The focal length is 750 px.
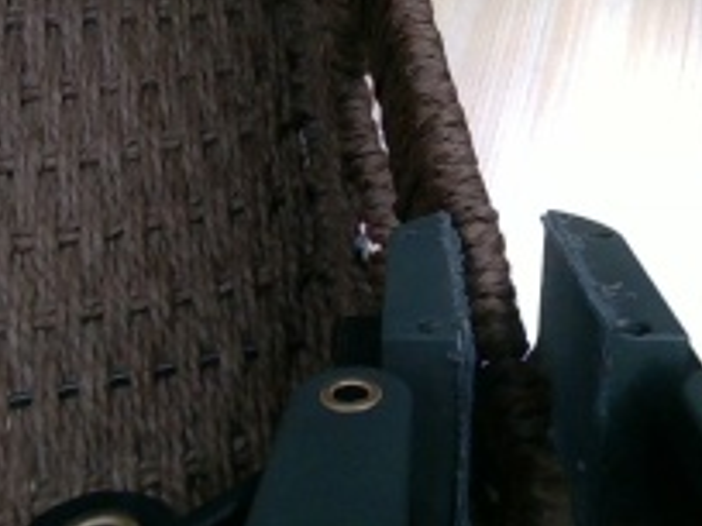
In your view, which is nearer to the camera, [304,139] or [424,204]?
[424,204]

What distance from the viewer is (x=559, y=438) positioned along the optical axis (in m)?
0.09

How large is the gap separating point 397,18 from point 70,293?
13.3cm

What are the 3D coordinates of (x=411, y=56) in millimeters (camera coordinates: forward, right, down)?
(124, 10, -35)

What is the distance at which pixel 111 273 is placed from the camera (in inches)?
8.72

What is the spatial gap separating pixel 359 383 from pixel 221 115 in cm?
18.0

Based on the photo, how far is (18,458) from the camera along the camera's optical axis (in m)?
0.20

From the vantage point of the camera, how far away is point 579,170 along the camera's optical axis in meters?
0.25

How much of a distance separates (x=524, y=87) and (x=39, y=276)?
0.17m

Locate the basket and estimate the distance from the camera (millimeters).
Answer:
(12, 159), 234 millimeters

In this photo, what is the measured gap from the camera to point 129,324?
0.22m

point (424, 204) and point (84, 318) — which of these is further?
point (84, 318)

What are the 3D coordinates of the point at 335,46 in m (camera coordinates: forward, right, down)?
(0.187, -0.003, -0.055)

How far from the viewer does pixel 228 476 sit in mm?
199

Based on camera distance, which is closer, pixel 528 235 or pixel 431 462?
pixel 431 462

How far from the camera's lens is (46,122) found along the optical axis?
0.24 metres

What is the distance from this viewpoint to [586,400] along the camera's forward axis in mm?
78

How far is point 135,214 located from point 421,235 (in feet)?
0.49
